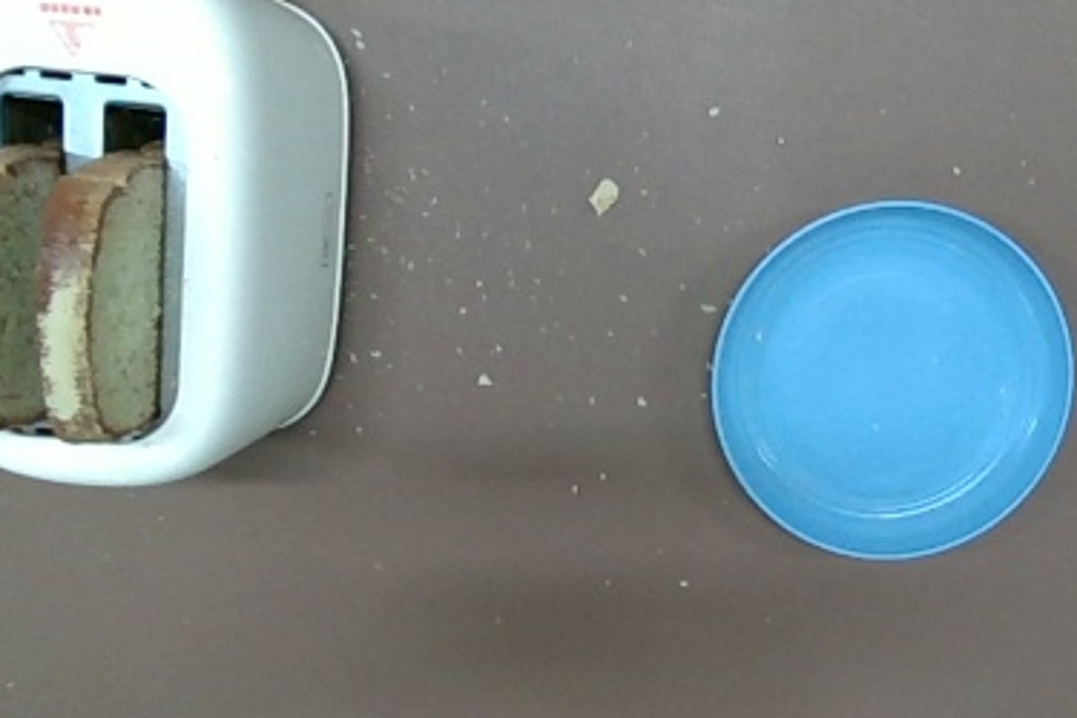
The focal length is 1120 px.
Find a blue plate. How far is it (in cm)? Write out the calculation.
Position in the image: (894, 369)
Edge pixels: (713, 380), (1072, 380)
Size in pixels = 1072 - 713 = 359 px
Real size ≈ 19.8 cm
Depth = focal length * real size / size in pixels = 1120 * 19.8 / 359 = 61.8 cm
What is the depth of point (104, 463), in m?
0.459
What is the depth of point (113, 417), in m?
0.417
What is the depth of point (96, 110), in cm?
44.2
